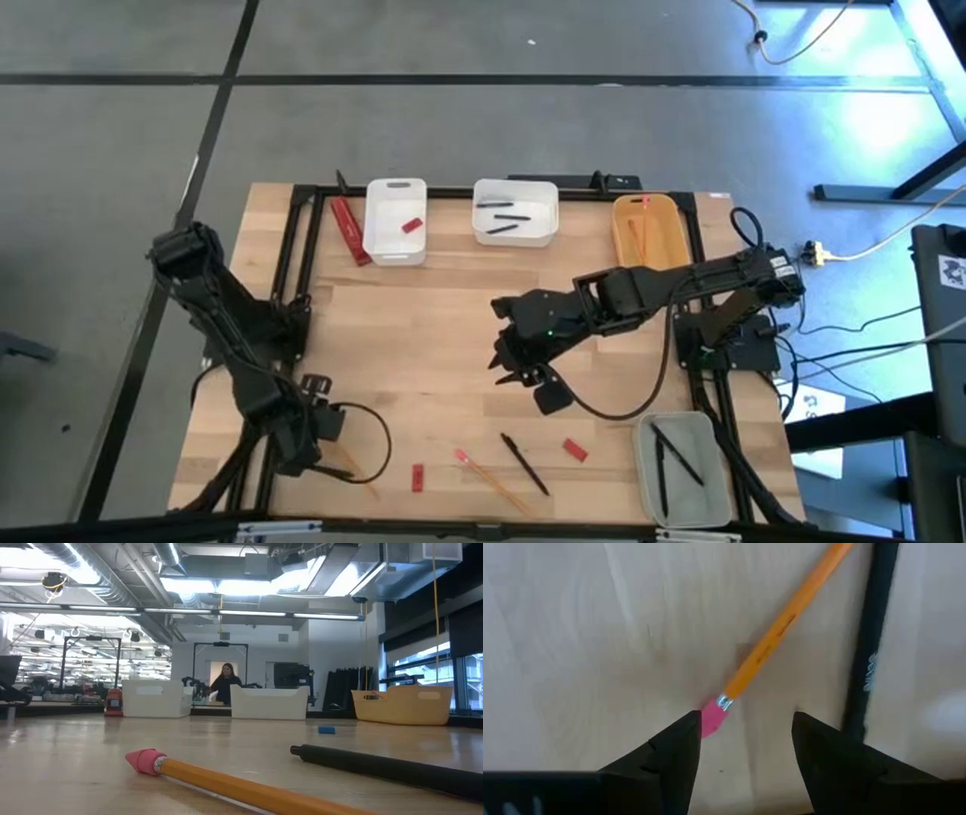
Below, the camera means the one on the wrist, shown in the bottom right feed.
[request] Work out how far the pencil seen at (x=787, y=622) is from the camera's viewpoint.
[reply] Estimated at 11.3 centimetres.
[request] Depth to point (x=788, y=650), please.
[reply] It's 12.1 centimetres away.
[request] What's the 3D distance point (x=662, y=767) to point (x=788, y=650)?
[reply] About 8.2 centimetres, straight-line.
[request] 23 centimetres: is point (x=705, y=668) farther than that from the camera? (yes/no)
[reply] no
